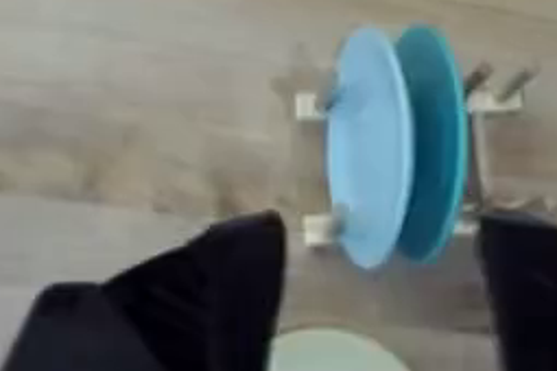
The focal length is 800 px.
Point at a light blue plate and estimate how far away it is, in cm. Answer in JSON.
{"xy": [370, 112], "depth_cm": 36.6}
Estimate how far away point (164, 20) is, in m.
0.439
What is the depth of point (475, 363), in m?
0.433
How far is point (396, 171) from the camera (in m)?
0.334
